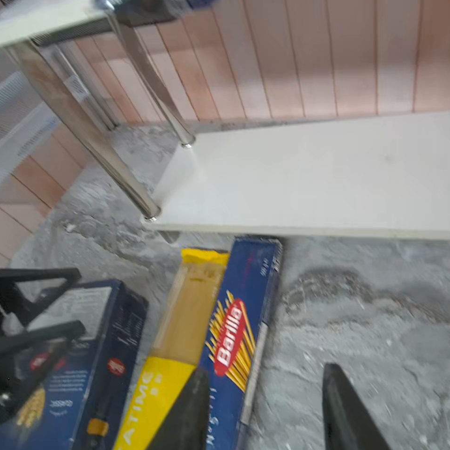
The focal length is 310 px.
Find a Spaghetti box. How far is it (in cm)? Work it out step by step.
Position in the image: (243, 310)
Endpoints: (201, 356), (259, 368)
Apparent size = sqrt((259 - 201)**2 + (368 - 356)**2) = 59 px
Actual size ~ 7.0 cm
Distance from the camera = focal length * actual size / apparent size = 310 * 7.0 / 59 = 36.8 cm
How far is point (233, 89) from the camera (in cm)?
69.3
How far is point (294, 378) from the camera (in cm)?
35.9
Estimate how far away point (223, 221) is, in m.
0.45
